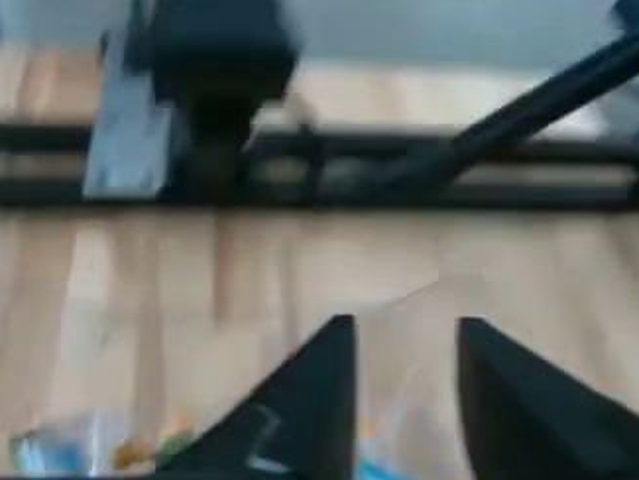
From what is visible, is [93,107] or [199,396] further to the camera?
[93,107]

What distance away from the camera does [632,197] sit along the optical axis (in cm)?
50.6

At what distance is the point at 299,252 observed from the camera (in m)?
0.439

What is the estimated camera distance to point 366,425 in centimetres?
36.6

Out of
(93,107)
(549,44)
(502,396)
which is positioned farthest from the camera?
(549,44)

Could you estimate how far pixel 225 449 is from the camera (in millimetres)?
64

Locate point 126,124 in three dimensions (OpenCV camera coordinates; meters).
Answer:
(-0.137, -0.082, 0.461)

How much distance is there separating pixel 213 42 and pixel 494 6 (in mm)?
2122

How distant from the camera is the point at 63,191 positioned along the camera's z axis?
428 mm

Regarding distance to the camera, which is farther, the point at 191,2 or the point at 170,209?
the point at 170,209

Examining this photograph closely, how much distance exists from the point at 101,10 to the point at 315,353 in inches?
84.77

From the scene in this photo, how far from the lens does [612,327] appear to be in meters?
0.434

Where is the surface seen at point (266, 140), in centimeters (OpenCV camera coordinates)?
(-3.9, -7.4, 47.6)

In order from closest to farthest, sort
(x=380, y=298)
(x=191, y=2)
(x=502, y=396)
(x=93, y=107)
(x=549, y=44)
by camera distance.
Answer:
(x=502, y=396), (x=191, y=2), (x=380, y=298), (x=93, y=107), (x=549, y=44)

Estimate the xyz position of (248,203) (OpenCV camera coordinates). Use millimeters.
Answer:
(-49, -26, 452)

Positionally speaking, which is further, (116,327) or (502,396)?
(116,327)

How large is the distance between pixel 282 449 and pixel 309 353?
2.8 centimetres

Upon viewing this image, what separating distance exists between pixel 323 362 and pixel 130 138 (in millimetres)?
399

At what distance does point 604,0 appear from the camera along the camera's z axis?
2.375 metres

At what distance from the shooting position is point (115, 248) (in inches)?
16.51

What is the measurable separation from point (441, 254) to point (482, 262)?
31 millimetres

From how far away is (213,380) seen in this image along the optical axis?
37.2cm
